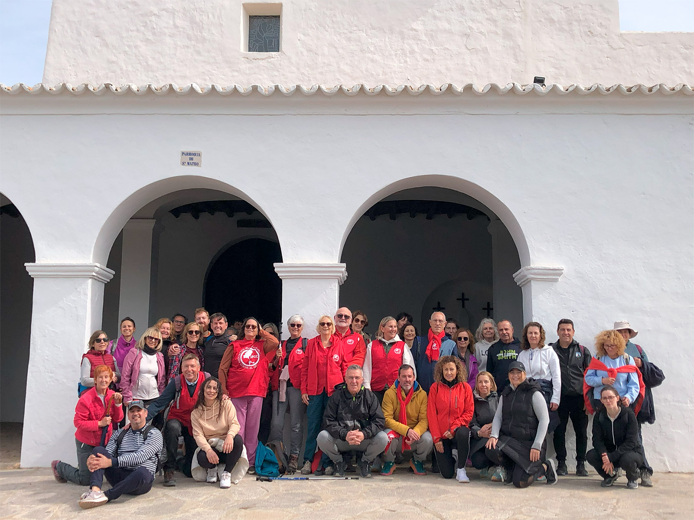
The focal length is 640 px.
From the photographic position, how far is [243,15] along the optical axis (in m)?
8.69

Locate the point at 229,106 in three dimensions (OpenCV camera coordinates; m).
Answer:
(-1.30, -1.70, 7.12)

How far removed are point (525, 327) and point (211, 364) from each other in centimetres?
310

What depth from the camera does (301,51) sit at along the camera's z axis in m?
8.58

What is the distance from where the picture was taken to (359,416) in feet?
19.5

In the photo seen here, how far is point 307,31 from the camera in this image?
864 centimetres

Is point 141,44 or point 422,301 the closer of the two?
point 141,44

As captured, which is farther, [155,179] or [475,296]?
[475,296]

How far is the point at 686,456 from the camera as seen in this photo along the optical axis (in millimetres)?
6477

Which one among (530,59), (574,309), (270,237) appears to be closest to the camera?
(574,309)

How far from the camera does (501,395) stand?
5.92m

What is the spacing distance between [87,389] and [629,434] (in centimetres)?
503

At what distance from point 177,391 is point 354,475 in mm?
1828

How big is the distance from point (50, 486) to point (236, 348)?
202cm

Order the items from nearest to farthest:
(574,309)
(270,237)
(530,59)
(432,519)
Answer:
1. (432,519)
2. (574,309)
3. (530,59)
4. (270,237)

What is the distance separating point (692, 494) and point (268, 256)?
7.62m

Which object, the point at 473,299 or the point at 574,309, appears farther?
the point at 473,299

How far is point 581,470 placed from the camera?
6.20m

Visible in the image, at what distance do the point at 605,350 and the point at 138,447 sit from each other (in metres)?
4.27

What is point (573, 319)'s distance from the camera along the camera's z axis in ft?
22.1

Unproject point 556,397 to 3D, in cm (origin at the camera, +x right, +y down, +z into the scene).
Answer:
(193, 126, 594)

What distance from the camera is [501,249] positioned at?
9.80 meters

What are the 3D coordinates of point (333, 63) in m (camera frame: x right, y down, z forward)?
(-0.18, -2.61, 8.53)
